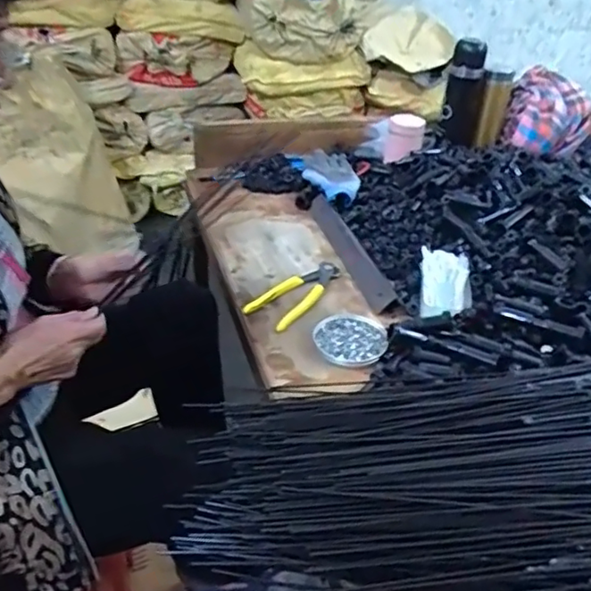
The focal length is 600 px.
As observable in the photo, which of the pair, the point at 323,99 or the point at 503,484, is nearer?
the point at 503,484

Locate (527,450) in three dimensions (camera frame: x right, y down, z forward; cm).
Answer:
(20.6, 13.8, 53.6)

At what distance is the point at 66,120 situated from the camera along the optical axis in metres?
1.841

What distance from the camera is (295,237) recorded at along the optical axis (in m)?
0.940

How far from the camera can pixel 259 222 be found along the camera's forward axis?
98.4 cm

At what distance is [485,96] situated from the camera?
1.165 metres

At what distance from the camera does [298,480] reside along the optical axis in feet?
1.665

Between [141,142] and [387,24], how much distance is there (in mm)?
967

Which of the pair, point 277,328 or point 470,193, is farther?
point 470,193

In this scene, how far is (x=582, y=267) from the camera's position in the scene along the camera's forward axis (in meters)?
0.769

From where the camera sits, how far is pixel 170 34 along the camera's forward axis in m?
2.136

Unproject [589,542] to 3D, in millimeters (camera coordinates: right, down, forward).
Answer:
(228, 191, 466)

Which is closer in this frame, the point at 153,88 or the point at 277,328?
the point at 277,328

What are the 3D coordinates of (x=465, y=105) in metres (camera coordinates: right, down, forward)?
(0.329, -0.367, 1.165)

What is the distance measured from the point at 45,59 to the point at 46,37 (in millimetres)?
95

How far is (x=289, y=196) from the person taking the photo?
1039mm

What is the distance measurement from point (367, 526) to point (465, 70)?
90.1 cm

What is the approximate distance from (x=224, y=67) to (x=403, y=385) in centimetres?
183.5

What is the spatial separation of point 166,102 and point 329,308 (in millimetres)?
1659

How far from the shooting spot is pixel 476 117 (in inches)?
46.30

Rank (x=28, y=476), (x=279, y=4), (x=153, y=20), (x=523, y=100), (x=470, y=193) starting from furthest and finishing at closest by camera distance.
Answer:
(x=153, y=20) → (x=279, y=4) → (x=523, y=100) → (x=470, y=193) → (x=28, y=476)

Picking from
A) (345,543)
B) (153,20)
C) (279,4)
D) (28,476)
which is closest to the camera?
(345,543)

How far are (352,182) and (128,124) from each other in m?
1.316
